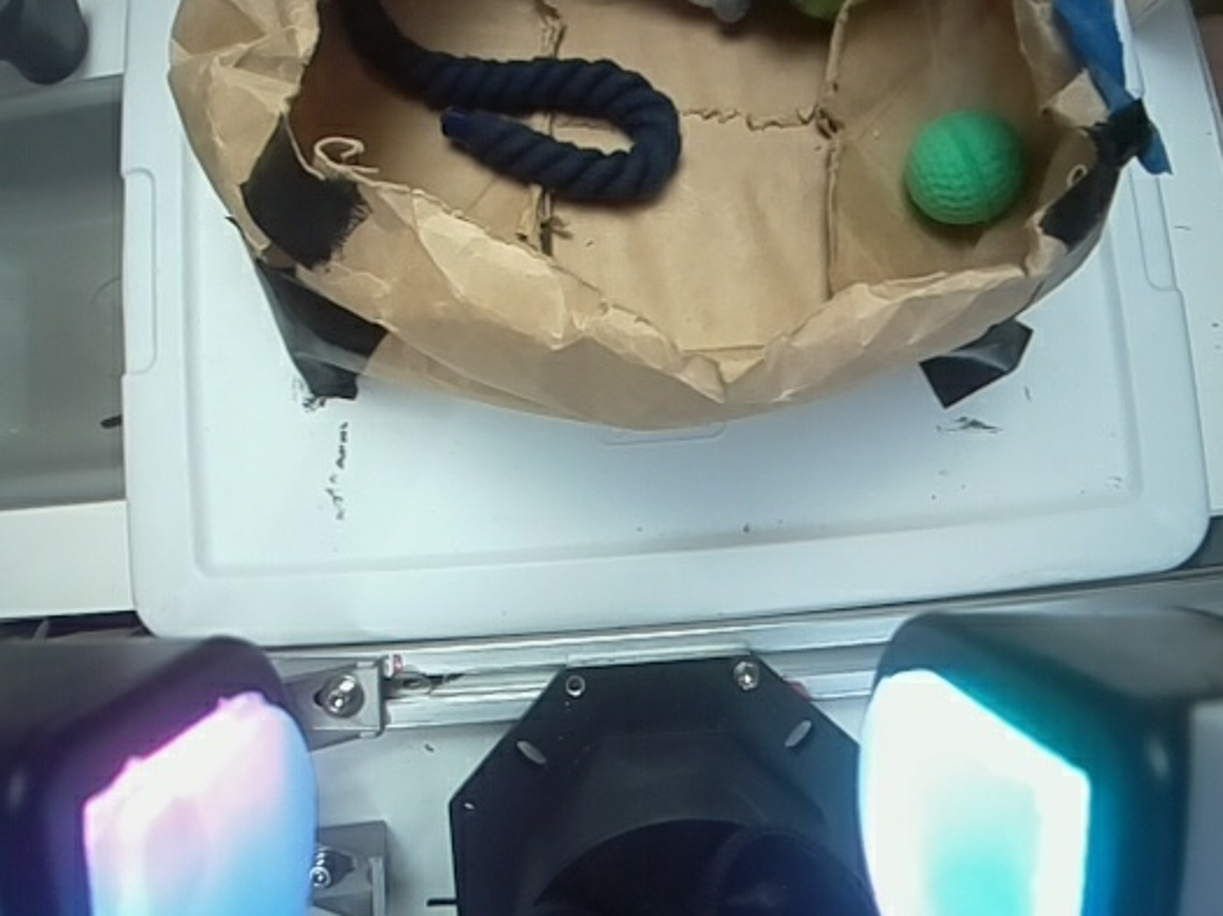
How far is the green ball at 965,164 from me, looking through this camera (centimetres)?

That's 25.4 centimetres.

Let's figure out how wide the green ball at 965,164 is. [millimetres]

About 38 millimetres across.

